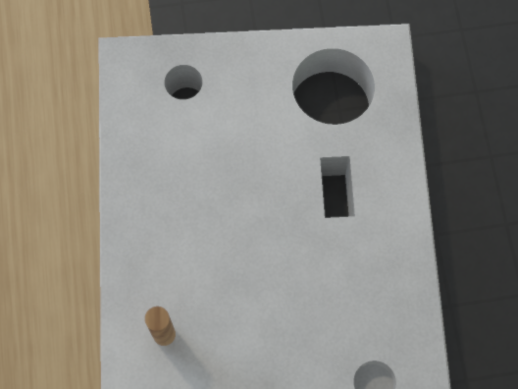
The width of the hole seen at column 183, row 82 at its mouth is 0.011 m.
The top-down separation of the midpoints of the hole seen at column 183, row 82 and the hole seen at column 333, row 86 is 0.043 m.
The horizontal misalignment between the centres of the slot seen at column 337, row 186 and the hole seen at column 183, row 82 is 0.053 m.
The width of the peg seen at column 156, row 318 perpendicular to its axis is 0.006 m.
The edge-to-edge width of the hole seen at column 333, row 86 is 0.024 m.
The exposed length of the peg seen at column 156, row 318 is 0.022 m.
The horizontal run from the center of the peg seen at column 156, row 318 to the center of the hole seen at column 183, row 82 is 0.072 m.
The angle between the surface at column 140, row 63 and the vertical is 90 deg.
